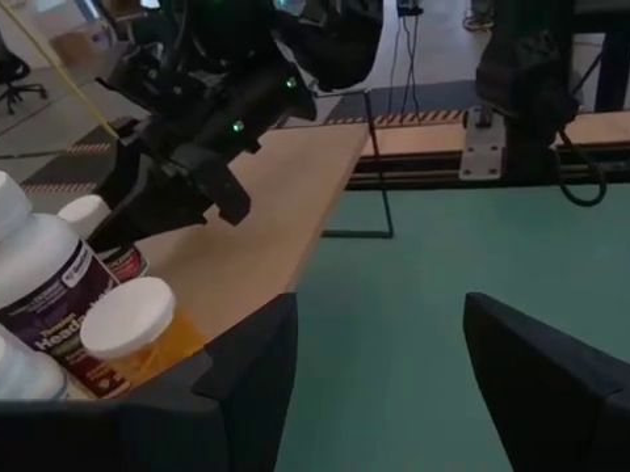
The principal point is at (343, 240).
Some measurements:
Starting at the gripper's fingertips, how far do you go along each camera axis (x right, y down, z forward) to get to the maroon label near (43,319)? Answer in mm as x, y, z.
[-152, 18, 89]
The bottle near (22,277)'s position minus the fingertip position, in camera axes x right, y down, z forward, units of mm: what is it?
[-156, -2, 81]
